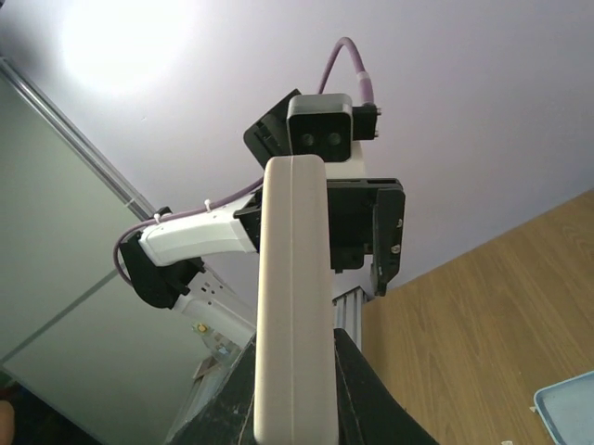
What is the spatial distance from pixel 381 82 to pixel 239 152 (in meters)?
0.307

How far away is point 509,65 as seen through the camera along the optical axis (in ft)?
2.008

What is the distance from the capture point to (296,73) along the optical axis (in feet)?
2.180

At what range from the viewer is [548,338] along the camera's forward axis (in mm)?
475

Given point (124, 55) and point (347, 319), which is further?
point (347, 319)

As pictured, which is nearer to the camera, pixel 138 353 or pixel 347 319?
pixel 347 319

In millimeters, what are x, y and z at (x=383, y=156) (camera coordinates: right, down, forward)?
(168, -133, 715)

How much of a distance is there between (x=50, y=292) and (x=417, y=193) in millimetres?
1023

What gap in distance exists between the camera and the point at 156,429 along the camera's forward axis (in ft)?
4.103

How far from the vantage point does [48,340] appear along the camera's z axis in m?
1.120

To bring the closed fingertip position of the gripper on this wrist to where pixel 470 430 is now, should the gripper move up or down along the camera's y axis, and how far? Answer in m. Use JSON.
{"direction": "down", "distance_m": 0.225}

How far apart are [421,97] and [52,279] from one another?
1045mm

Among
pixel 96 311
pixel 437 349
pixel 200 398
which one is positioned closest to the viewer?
pixel 437 349

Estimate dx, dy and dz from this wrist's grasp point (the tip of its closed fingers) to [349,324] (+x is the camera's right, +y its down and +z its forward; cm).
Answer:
(11.0, 18.6, 69.2)

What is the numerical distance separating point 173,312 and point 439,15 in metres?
0.932

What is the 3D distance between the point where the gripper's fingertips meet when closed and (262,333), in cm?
4.4

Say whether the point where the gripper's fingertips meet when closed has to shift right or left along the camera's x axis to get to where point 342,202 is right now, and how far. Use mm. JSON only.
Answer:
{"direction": "right", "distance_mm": 31}

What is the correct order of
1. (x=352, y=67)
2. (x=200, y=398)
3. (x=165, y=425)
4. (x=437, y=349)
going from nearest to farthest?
1. (x=437, y=349)
2. (x=352, y=67)
3. (x=200, y=398)
4. (x=165, y=425)

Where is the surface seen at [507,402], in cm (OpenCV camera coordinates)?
(25.9, 22.2, 44.6)

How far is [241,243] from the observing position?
41.9 centimetres

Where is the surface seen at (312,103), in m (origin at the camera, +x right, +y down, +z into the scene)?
(0.009, -0.078, 0.235)

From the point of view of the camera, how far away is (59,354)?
3.750 ft

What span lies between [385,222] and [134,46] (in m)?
0.670

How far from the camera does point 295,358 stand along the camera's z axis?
0.172 ft

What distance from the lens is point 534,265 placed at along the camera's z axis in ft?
1.918

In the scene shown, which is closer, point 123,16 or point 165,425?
point 123,16

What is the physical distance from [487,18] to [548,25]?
96 millimetres
